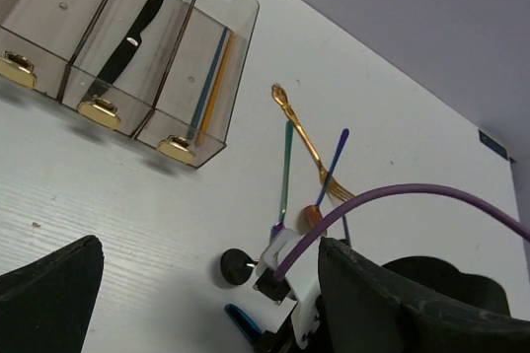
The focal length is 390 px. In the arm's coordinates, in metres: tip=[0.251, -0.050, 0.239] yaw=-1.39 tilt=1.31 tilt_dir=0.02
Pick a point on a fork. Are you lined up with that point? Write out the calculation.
Fork: at (279, 94)
Spot straight below the gripper: (80, 305)
Gap right in the picture ≈ 0.226 m
Gap up in the picture ≈ 0.300 m
Picture right, in the arm's axes = (cos(yaw), sin(yaw)) = (cos(-1.39), sin(-1.39)) = (0.180, -0.984)
Picture up, in the arm's axes = (-sin(yaw), cos(yaw)) = (0.984, 0.180)
Move = gap right × picture right + gap up × picture up = 0.226 × (0.180, -0.984) + 0.300 × (0.984, 0.180) = (0.336, -0.168) m
Target = tip + move = (0.251, -0.050) + (0.336, -0.168) = (0.587, -0.218) m
Distance to move = √(0.336² + (-0.168)²) = 0.376 m
Lined up (within 0.02 m)? 0.376 ≥ 0.02, so no
